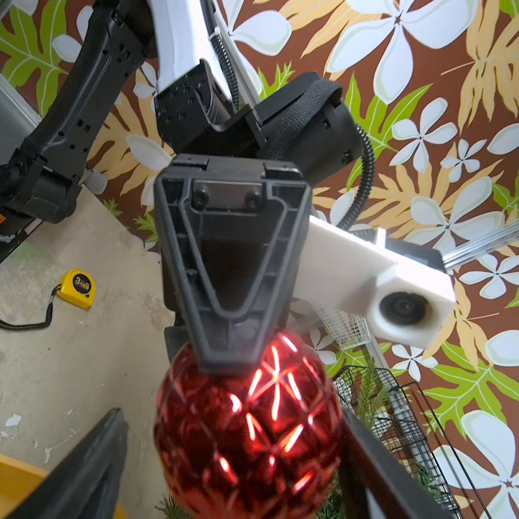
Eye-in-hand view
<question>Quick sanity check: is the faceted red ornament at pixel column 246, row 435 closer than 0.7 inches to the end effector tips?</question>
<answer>No</answer>
